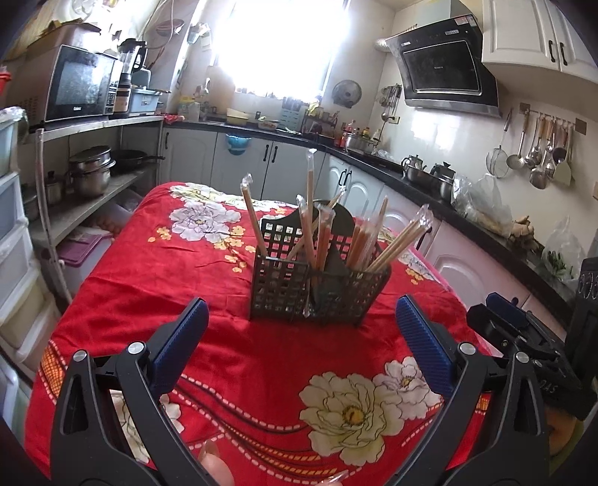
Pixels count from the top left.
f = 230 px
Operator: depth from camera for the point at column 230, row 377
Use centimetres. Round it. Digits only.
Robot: 21
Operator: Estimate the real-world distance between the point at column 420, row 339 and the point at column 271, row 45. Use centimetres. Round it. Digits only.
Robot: 249
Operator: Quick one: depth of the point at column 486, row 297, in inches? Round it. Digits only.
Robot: 18
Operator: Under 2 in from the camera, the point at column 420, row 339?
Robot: no
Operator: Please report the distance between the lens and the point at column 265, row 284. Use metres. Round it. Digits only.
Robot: 0.28
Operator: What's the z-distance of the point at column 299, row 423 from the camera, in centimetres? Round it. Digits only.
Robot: 18
